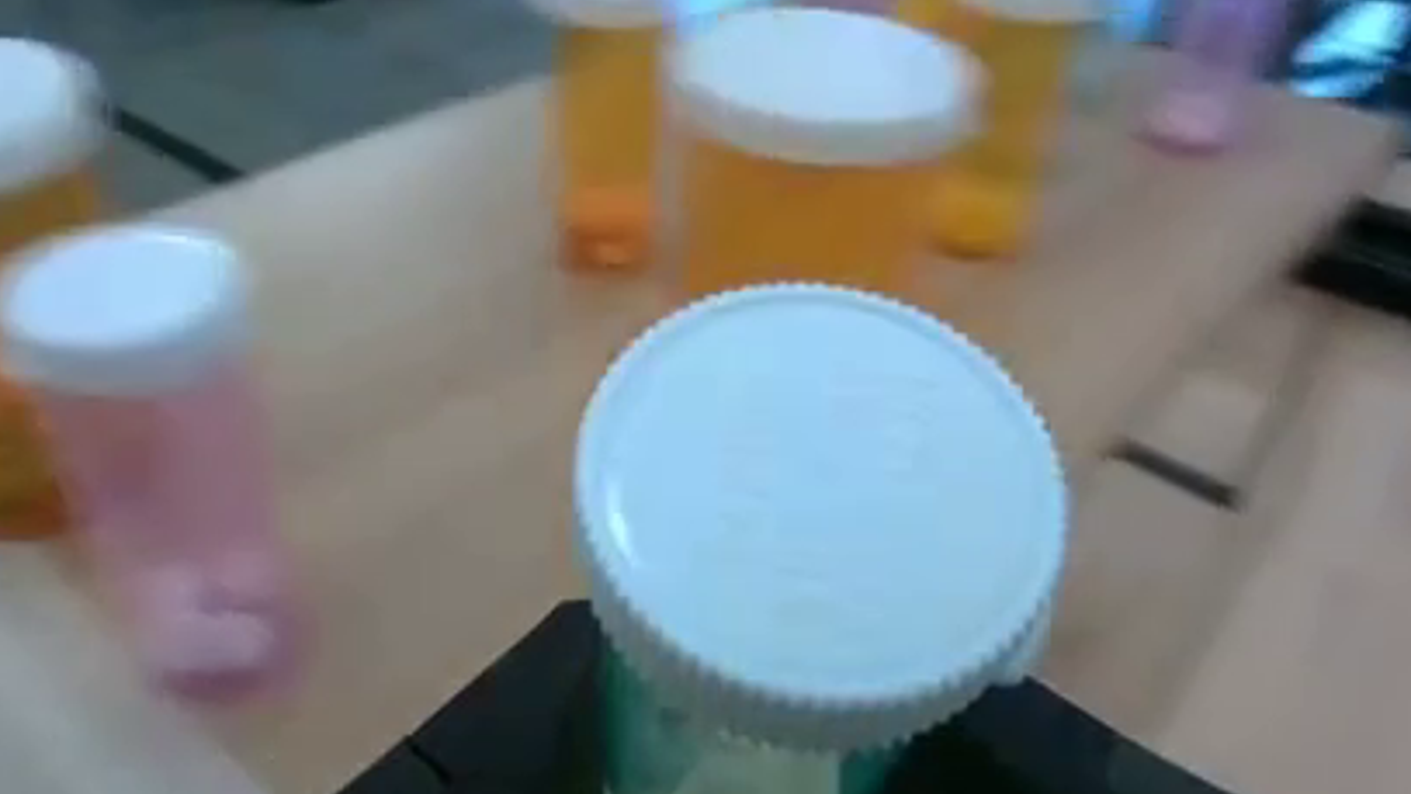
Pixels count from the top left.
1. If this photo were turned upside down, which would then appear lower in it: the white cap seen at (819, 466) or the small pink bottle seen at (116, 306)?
the small pink bottle
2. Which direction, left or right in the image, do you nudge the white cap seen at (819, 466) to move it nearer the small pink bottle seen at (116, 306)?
left
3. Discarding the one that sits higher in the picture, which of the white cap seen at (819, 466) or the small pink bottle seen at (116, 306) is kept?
the white cap
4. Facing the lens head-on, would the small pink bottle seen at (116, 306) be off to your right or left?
right
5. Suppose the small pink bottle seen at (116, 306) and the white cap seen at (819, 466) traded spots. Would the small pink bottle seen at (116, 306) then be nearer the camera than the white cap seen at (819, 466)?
yes
